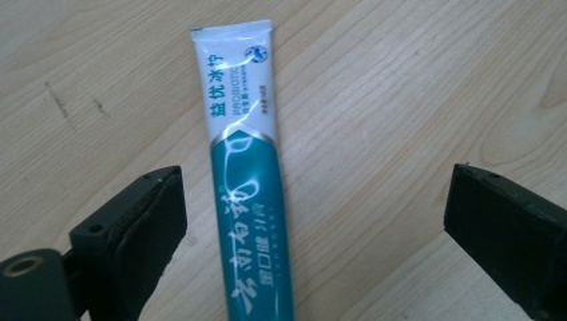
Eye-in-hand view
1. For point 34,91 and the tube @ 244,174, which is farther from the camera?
point 34,91
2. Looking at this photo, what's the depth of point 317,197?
15.3 centimeters
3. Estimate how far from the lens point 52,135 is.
17.7 centimeters
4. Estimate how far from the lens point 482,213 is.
7.9 centimeters
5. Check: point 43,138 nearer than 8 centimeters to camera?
nope
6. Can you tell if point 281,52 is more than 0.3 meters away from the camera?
nope
